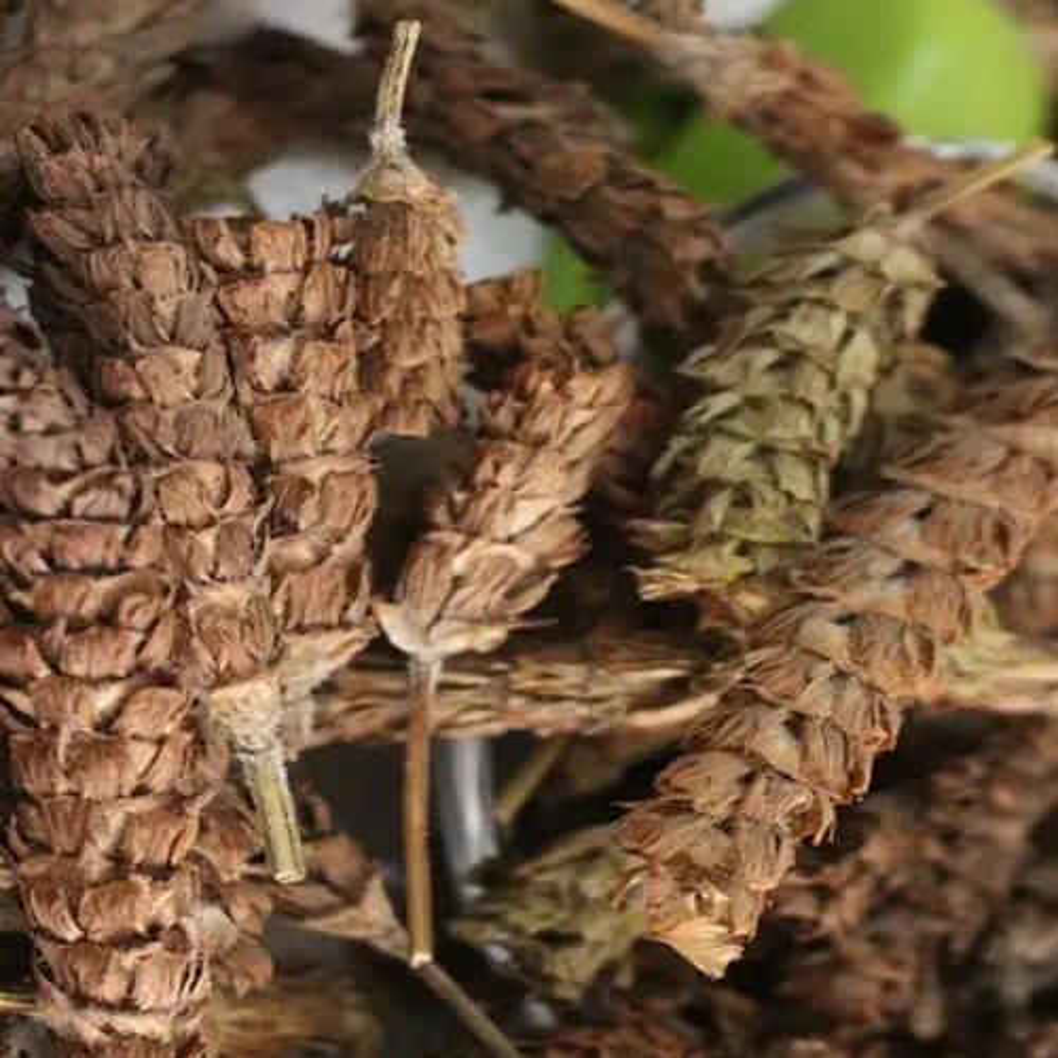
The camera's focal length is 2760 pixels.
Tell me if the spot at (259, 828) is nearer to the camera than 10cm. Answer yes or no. no
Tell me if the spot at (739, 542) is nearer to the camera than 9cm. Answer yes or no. no
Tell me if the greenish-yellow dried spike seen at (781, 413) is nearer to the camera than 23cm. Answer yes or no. yes
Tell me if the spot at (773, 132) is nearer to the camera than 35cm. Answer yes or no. yes
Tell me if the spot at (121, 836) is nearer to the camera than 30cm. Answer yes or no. yes
